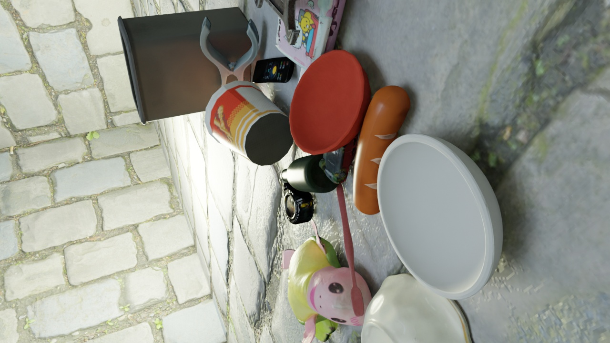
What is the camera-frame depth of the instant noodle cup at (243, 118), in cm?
75.0
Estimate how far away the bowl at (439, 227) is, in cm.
39.3
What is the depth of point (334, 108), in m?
0.486
